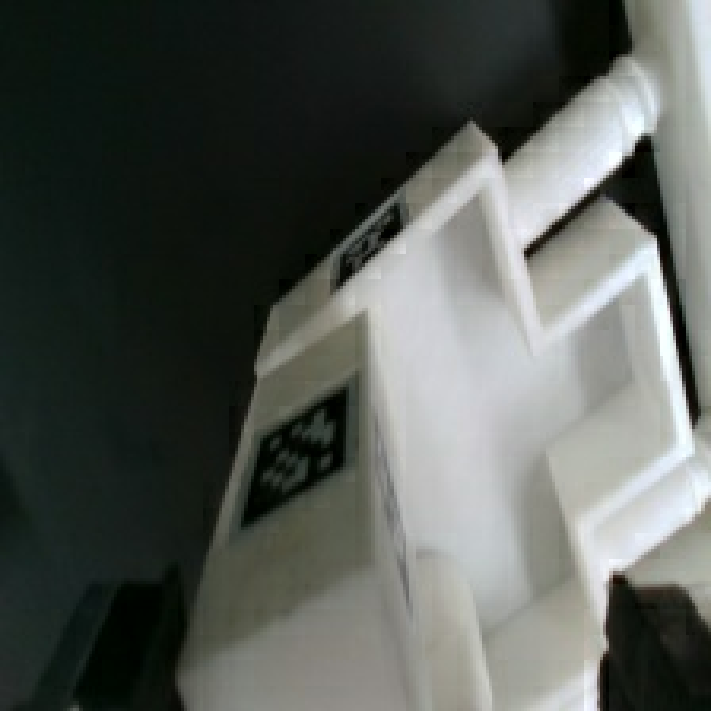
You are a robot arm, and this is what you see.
Estimate the distance from the camera to the spot at (534,125). Measure in cm.
14.9 cm.
Estimate the distance from the camera to the spot at (150,242). Measure in cm.
15.8 cm.
Estimate the distance from the camera to the spot at (30,52). Measure in cm.
14.6 cm.
